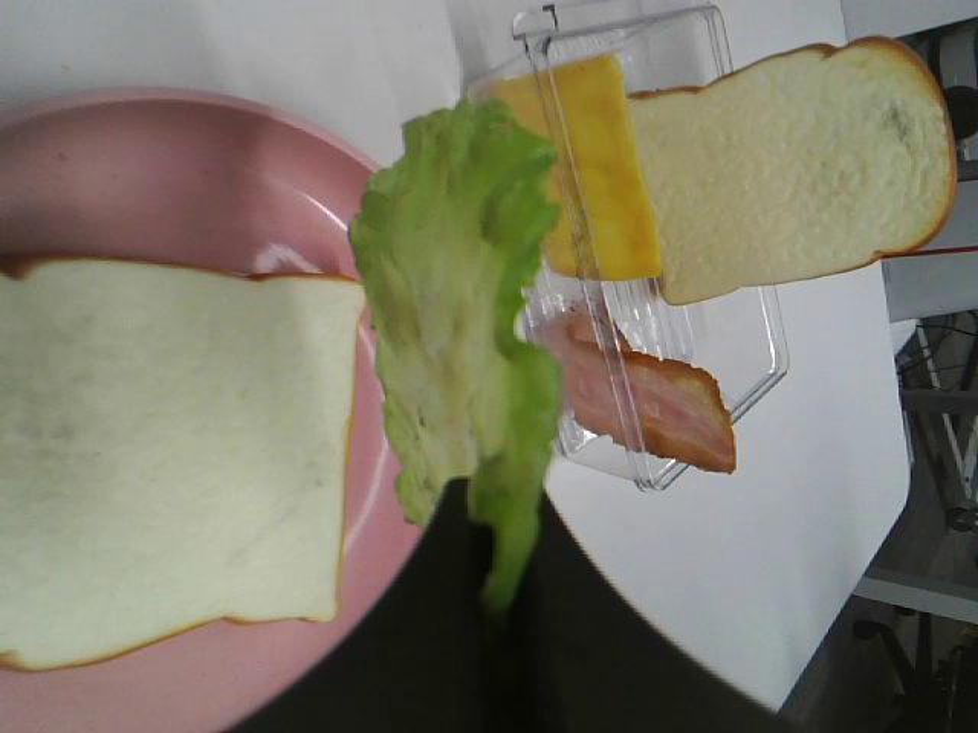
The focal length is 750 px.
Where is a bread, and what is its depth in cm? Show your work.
Pixel: (803, 167)
Edge pixels: (777, 57), (820, 273)
Span in the image = √((820 − 777)² + (273 − 57)²) = 220 px
Physical span ≈ 9.7 cm
Depth = focal length × physical span / span in the image = 750 × 9.7 / 220 = 33.1 cm
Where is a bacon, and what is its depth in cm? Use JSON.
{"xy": [683, 419], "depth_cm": 27.9}
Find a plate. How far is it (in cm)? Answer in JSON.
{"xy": [150, 174], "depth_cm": 21.3}
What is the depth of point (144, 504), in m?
0.195
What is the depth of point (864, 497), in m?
0.590
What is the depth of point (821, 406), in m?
0.539
